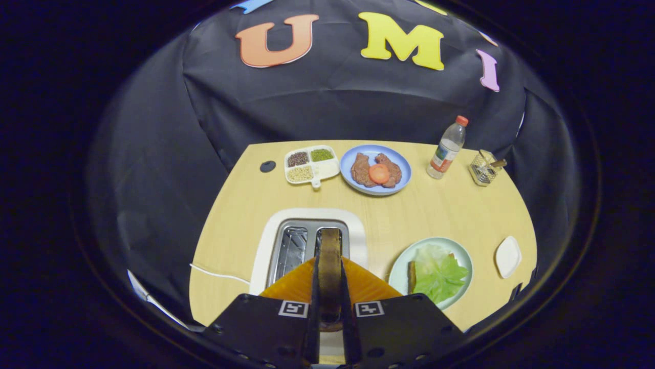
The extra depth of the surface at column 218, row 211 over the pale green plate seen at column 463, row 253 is 126 mm.
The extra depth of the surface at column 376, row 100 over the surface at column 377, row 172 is 127 mm.
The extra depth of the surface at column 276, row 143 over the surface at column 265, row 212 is 233 mm.
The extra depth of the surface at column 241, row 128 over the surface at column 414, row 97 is 82 mm.
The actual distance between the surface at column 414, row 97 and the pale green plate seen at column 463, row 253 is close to 664 mm.
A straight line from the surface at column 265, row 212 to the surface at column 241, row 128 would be 499 mm long.
